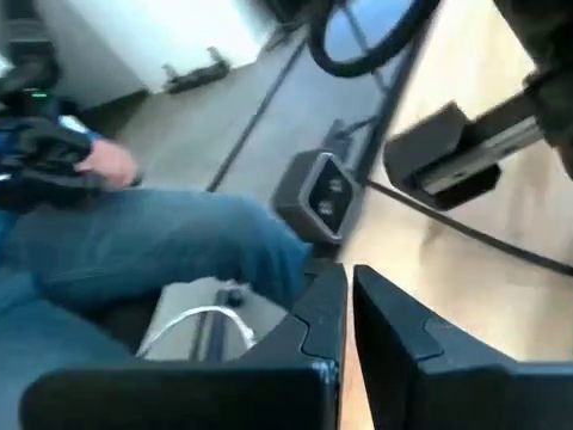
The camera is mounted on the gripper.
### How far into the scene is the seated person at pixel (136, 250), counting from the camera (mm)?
Roughly 619 mm from the viewpoint.

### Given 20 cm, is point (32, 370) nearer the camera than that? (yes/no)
no

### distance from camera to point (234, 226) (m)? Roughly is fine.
It's roughly 0.67 m from the lens.

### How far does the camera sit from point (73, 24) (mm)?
About 2880 mm from the camera.

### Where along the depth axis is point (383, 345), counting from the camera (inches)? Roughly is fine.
Somewhere near 3 in.

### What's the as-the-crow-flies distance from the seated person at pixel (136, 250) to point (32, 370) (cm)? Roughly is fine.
Best guess: 21 cm.

